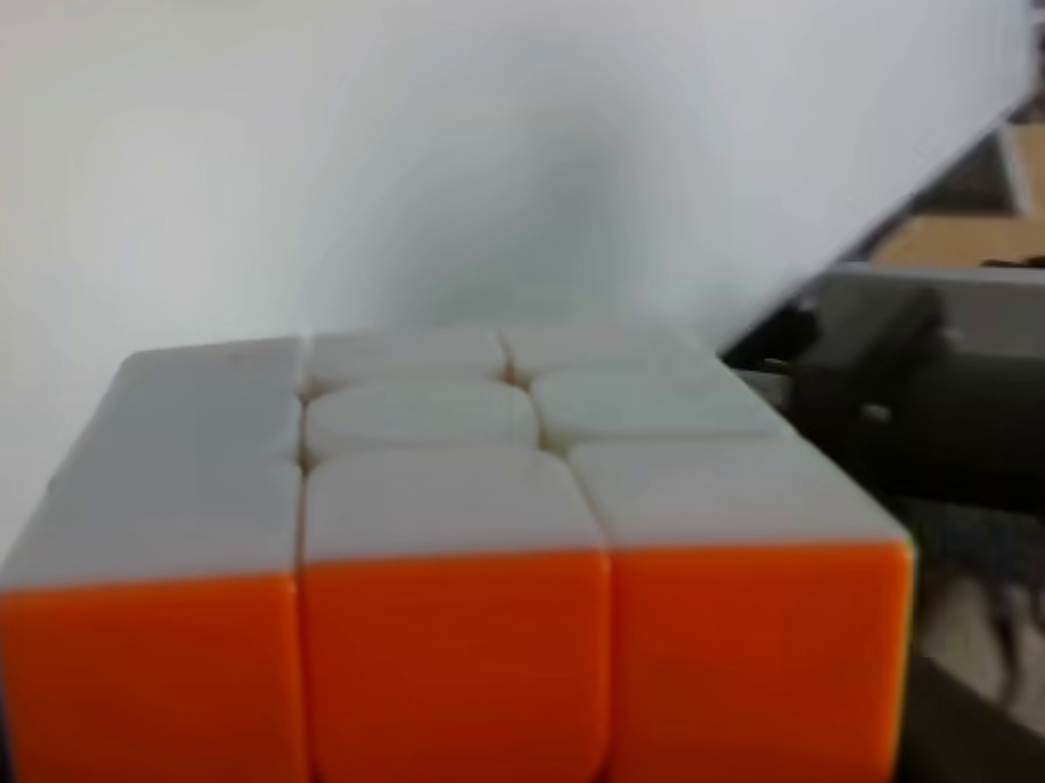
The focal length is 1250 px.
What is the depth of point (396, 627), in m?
0.072
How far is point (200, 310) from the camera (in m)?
0.376
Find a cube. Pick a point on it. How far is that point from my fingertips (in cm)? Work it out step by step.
Where the fingertips would meet: at (429, 655), depth ~ 12.0 cm
Cube: at (456, 567), depth ~ 7.1 cm
Forward = object depth - fingertip depth = 7.1 - 12.0 = -4.9 cm
Right of the fingertips ~ 0.0 cm
Down from the fingertips ~ -1.6 cm
Distance = sqrt(forward**2 + right**2 + down**2) = sqrt((-4.9)**2 + 0.0**2 + (-1.6)**2) = 5.2 cm
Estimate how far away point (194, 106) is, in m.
0.367
